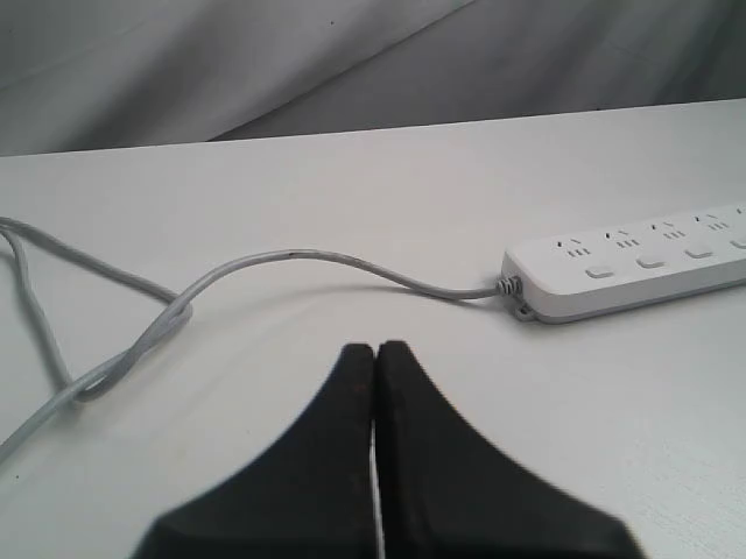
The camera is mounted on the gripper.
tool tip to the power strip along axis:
25.5 cm
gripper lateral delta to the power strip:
14.3 cm to the right
